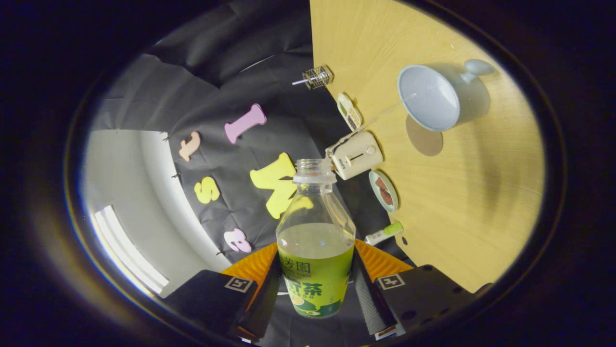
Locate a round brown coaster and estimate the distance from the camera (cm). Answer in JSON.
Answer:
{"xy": [424, 137], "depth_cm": 26.3}

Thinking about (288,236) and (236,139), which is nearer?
(288,236)

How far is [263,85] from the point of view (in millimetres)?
712

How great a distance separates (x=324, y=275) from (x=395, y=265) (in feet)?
0.16

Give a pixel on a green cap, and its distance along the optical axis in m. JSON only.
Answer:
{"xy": [396, 227], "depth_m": 0.618}

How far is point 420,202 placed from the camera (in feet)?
1.36

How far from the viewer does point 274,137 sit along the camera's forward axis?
775 millimetres

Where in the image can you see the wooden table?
[462,202]

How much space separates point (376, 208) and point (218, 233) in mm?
1154

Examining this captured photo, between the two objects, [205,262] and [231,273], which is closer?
[231,273]

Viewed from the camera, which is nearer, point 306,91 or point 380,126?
point 380,126

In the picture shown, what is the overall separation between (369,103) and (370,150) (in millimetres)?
179

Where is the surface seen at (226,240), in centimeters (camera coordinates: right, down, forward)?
(-68.0, 58.1, 98.4)

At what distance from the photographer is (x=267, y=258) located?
9.5cm

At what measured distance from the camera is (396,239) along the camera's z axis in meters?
0.77

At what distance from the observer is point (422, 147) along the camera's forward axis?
0.948 ft

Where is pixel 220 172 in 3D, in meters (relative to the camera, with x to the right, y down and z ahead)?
(-0.587, -0.028, 0.867)

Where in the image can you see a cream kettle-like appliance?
(355, 155)

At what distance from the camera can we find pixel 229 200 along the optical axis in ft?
2.96

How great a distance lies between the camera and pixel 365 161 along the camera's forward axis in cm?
49.9

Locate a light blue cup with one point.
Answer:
(429, 98)

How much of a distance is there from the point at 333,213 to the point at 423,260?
801 millimetres

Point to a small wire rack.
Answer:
(317, 77)
